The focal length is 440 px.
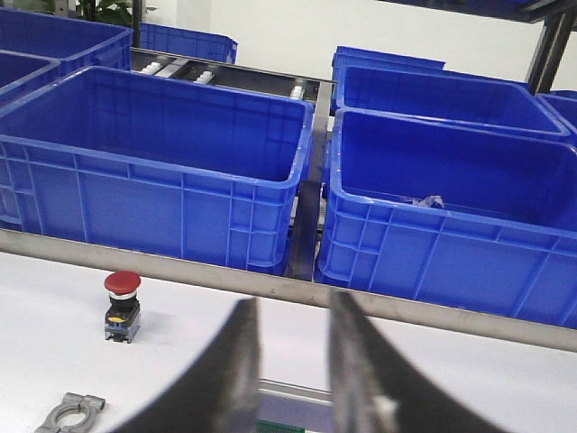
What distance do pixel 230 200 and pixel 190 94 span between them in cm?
33.3

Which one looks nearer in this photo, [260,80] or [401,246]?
[401,246]

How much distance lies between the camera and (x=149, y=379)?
0.472m

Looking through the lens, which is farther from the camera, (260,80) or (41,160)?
(260,80)

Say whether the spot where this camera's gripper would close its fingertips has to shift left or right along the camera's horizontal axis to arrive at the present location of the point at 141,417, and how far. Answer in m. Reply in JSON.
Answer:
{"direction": "left", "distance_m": 0.024}

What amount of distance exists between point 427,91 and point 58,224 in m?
0.832

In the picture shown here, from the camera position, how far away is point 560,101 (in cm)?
102.1

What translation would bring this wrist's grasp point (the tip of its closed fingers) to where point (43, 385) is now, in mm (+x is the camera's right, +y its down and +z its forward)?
(-245, 147, 331)

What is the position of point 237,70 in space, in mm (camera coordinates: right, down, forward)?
(-155, -436, 1435)

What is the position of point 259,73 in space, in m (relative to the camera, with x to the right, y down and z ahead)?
(-0.085, -0.426, 1.432)

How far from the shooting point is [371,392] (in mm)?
85

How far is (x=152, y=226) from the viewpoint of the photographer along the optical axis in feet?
1.999

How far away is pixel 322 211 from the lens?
2.536ft

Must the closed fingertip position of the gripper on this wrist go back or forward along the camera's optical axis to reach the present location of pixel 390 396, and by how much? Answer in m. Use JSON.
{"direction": "back", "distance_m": 0.044}

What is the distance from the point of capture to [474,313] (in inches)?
23.64

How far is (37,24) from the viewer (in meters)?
1.092

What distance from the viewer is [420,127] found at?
0.788 meters

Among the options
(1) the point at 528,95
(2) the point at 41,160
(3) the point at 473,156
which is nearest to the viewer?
(2) the point at 41,160

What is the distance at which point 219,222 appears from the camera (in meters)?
0.589

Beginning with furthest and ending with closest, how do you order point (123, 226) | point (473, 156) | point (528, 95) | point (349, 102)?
1. point (349, 102)
2. point (528, 95)
3. point (473, 156)
4. point (123, 226)

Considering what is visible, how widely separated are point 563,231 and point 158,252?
0.522 metres

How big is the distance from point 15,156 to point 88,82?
284 millimetres

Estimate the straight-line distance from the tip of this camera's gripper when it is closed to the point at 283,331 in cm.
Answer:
47.0

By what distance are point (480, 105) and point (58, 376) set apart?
99.6 centimetres

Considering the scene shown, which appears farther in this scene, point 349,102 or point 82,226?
point 349,102

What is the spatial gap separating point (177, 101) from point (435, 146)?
47.7 centimetres

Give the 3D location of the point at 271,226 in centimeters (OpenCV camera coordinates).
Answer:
(-1.8, 2.7, 58.3)
